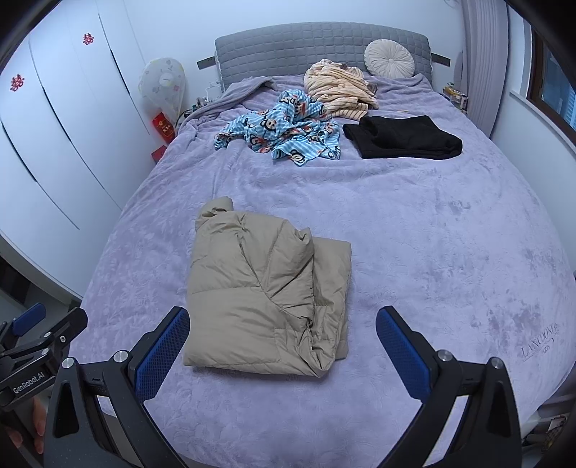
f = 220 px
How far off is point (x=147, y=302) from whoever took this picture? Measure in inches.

16.9

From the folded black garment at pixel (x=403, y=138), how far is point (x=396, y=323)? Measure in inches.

27.8

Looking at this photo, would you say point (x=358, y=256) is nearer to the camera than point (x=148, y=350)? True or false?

False.

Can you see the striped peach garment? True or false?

True.

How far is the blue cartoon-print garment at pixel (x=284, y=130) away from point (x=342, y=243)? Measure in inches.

19.1

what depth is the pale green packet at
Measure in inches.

Can't see any pale green packet.

